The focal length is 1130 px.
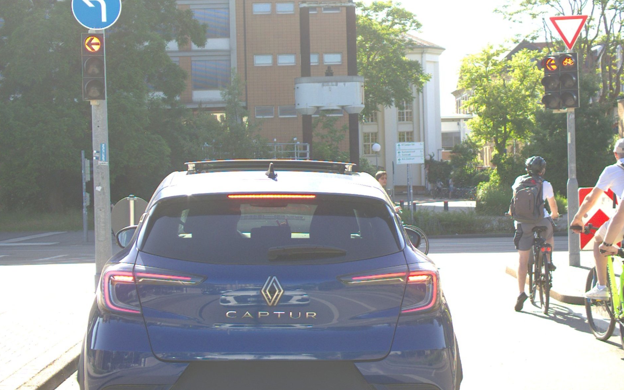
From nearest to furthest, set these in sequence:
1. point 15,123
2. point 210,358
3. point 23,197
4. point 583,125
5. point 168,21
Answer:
point 210,358, point 583,125, point 15,123, point 168,21, point 23,197

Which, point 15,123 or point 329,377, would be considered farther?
point 15,123

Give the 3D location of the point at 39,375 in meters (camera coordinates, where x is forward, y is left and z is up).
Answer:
(8.02, 1.93, -1.27)

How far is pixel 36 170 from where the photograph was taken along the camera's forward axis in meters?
51.6

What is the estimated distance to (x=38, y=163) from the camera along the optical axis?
51.7m

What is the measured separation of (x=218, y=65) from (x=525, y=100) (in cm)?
2133

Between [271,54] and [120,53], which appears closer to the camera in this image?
[120,53]

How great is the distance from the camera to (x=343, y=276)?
4.98 metres

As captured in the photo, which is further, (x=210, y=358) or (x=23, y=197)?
(x=23, y=197)

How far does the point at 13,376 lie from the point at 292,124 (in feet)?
235

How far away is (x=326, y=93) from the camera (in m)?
57.9

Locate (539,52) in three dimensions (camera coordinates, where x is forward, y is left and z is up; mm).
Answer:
(73237, -14733, 9133)

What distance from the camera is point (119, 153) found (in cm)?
5971

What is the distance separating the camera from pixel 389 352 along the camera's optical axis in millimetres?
4892

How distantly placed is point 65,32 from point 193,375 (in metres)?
47.3

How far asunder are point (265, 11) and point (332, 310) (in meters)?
75.8

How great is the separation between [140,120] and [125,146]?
309 inches

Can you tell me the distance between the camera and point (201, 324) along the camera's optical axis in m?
4.87

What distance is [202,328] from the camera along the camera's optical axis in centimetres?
487

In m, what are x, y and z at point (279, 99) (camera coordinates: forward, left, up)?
(79.48, 2.29, 6.63)

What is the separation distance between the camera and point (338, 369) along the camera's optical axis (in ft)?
15.9

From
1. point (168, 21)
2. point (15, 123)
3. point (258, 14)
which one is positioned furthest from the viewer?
point (258, 14)

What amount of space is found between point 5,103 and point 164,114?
1359 centimetres
